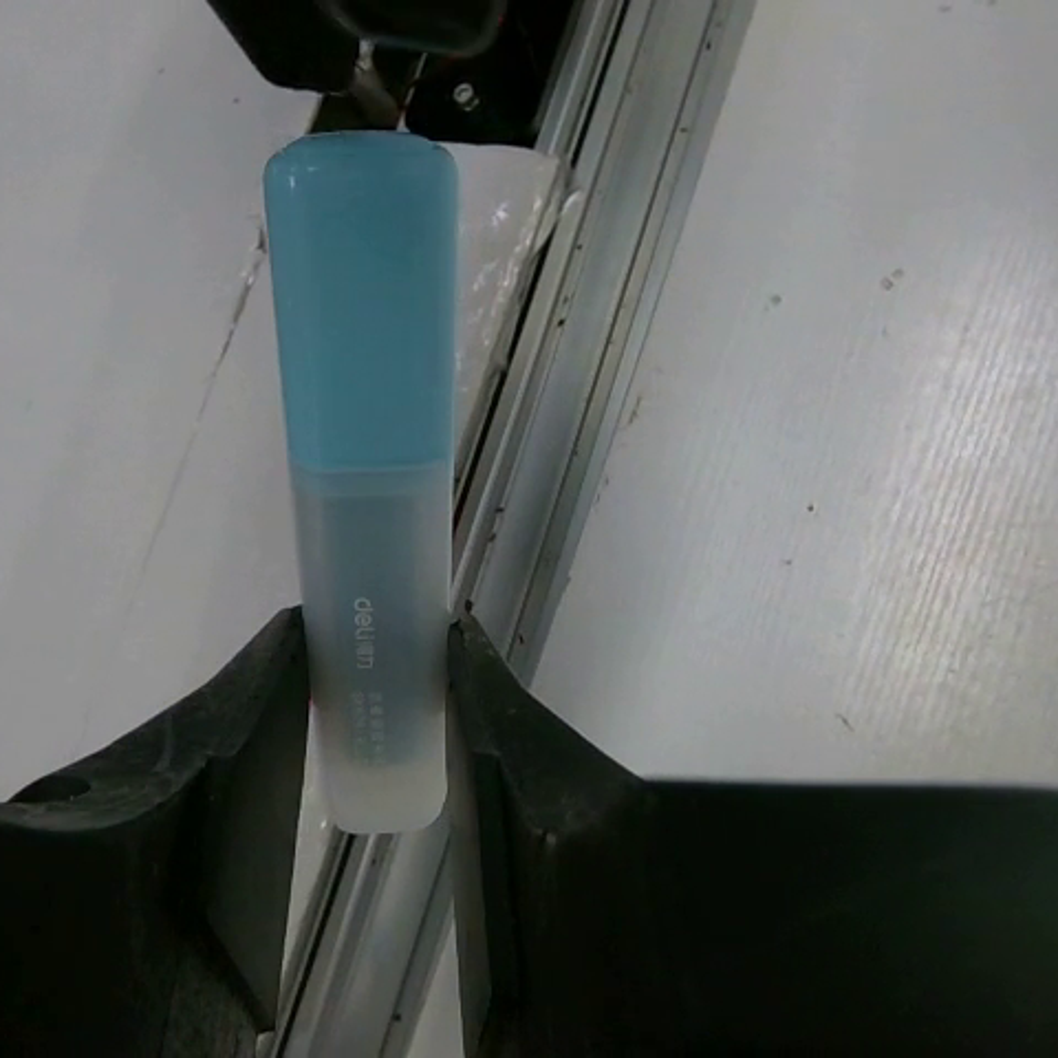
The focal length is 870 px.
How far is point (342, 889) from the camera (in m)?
0.356
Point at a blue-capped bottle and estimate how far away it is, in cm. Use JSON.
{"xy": [360, 203], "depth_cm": 9.9}
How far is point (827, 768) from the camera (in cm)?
29.1
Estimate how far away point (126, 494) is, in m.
0.453
